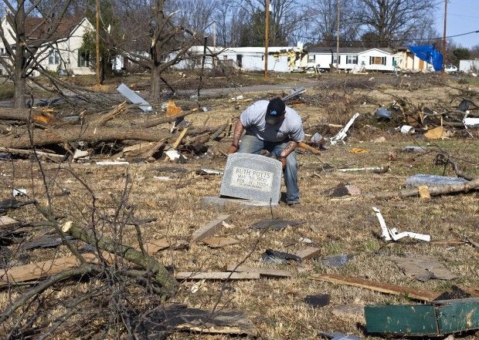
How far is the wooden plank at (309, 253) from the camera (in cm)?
678.5
